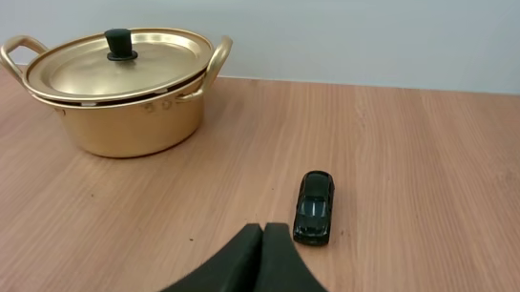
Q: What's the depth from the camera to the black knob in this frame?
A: Depth: 0.346 m.
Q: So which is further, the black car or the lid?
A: The lid lies farther out.
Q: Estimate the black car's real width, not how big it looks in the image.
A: Looks like 0.026 m.
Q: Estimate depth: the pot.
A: The pot sits about 0.313 m away.
